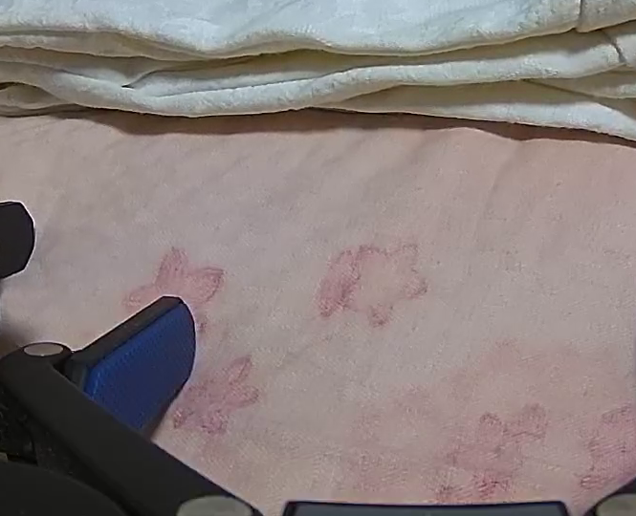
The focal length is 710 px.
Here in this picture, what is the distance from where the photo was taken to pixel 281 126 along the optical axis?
0.207m

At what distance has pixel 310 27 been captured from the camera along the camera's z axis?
0.183m

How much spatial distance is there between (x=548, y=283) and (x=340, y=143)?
7.4 centimetres

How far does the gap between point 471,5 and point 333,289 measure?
0.282ft

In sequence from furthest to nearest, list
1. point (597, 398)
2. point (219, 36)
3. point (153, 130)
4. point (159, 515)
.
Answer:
1. point (153, 130)
2. point (219, 36)
3. point (597, 398)
4. point (159, 515)

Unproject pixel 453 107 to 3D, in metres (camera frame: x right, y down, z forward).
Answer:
(0.037, -0.041, 0.187)

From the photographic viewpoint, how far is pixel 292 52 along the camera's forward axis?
0.635 feet

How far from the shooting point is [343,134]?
20.1 centimetres

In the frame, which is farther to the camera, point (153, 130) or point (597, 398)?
point (153, 130)

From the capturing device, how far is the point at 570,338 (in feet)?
0.470

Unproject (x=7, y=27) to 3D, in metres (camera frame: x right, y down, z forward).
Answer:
(-0.102, -0.068, 0.203)

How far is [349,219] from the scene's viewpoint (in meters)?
0.178

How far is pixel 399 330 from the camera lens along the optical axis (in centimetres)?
15.3

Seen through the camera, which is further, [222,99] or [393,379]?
[222,99]

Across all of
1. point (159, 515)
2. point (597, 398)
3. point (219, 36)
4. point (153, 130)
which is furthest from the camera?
point (153, 130)

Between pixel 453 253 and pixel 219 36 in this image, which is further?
pixel 219 36

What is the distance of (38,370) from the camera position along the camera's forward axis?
8.9 centimetres

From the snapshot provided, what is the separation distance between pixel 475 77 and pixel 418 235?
0.045 m

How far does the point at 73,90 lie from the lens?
8.55 inches

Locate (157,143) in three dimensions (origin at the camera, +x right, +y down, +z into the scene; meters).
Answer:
(-0.050, -0.034, 0.213)

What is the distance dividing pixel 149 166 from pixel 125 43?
3.7 cm

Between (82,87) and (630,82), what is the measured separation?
165 millimetres
